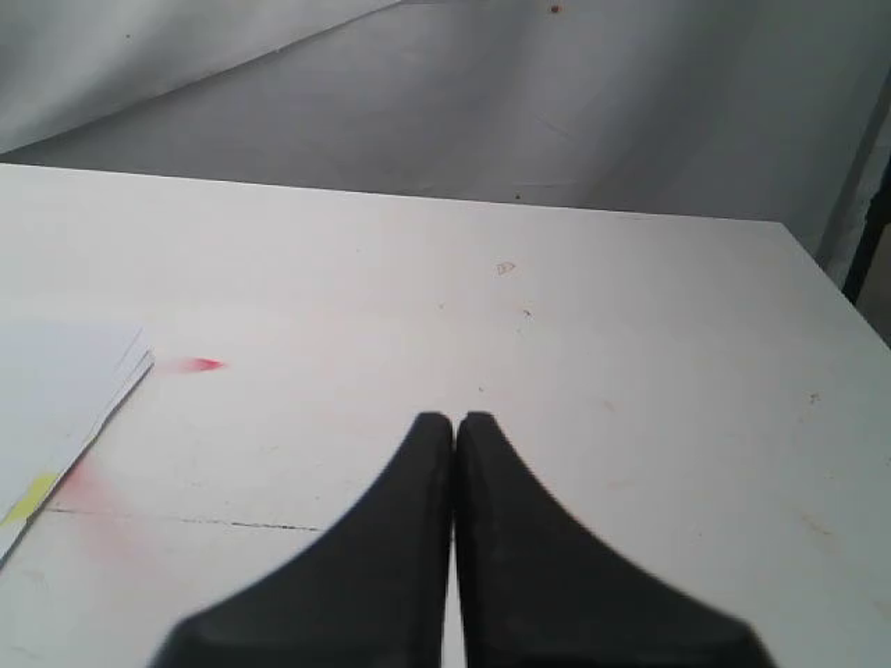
Teleop check — nudging the hand 0.6 m forward, would it still be short of the paper at <56, 383>? (Y/N)
=> N
The paper at <56, 383>: left or right of the hand?
=> left
